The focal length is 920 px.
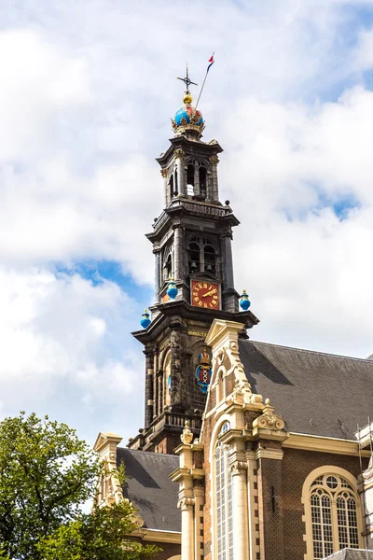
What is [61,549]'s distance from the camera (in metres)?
37.1

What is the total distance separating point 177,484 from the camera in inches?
2285

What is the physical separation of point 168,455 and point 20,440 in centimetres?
2134

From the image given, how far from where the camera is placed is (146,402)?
78062 mm

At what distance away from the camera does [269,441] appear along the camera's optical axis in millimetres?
42469

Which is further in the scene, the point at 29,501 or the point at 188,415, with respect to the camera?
the point at 188,415

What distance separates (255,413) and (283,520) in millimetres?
5275

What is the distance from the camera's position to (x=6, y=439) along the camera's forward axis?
4194 cm

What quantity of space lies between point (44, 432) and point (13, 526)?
4.39 m

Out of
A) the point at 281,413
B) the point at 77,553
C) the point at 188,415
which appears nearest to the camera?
the point at 77,553

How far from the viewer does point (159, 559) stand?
51875 mm

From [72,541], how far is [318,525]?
11308 mm

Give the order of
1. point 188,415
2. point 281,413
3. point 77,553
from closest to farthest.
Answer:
point 77,553 → point 281,413 → point 188,415

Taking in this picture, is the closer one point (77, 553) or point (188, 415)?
point (77, 553)

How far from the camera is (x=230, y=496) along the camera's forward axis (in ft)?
143

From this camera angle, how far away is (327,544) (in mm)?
41531

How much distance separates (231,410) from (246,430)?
150 centimetres

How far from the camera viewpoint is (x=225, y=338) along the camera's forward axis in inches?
1900

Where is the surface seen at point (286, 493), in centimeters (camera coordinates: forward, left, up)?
(4200, -456, -969)

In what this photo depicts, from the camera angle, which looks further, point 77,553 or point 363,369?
point 363,369

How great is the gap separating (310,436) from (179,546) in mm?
13960

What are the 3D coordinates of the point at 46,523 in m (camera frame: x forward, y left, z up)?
(40.41, 6.14, -10.63)

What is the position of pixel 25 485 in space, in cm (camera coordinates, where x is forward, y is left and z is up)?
(4050, 706, -902)
